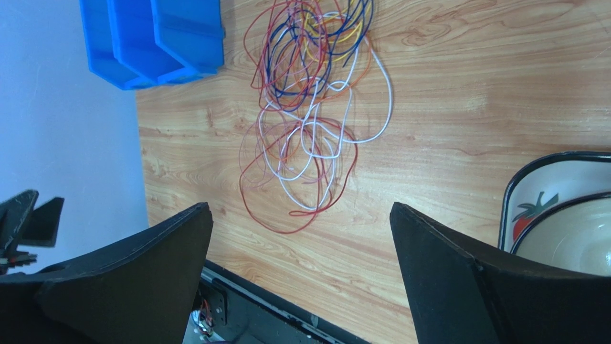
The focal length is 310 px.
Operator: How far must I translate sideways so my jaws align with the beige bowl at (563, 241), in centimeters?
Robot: 19.7 right
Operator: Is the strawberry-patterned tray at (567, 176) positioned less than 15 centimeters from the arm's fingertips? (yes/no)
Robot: No.
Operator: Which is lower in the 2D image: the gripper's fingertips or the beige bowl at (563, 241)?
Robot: The beige bowl at (563, 241).
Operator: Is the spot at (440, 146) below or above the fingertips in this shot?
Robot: Above.
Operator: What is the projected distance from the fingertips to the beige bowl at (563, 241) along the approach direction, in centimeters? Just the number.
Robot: 2.3
